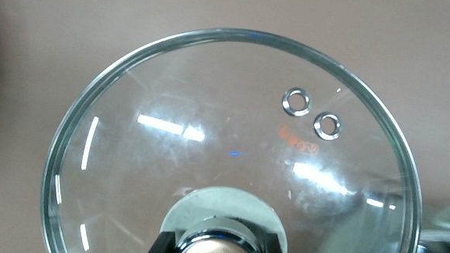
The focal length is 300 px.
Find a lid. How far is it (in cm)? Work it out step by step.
Location: (248, 117)
Endpoints: (51, 147), (416, 172)
Size in pixels = sqrt((416 - 51)^2 + (172 - 147)^2) = 366 px
Actual size: about 24.3 cm
Distance from the camera = focal length * actual size / size in pixels = 300 * 24.3 / 366 = 19.9 cm
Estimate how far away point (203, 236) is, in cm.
14.1
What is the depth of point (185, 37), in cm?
19.5
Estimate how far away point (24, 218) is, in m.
0.563
